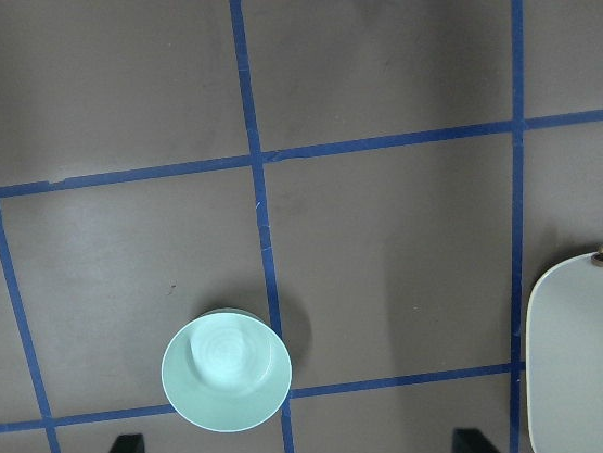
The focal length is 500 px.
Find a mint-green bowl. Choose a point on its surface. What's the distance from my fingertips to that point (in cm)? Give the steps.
Where the fingertips would meet: at (295, 444), depth ≈ 16.0 cm
Mint-green bowl: at (226, 363), depth ≈ 50.3 cm
Forward = object depth - fingertip depth = 50.3 - 16.0 = 34.3 cm
Right of the fingertips ≈ -4.3 cm
Down from the fingertips ≈ 4.3 cm
Straight-line distance = √(forward² + right² + down²) = √(34.3² + (-4.3)² + 4.3²) = 34.8 cm
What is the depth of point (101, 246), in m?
0.473
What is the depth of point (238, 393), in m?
0.509
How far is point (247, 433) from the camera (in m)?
0.527
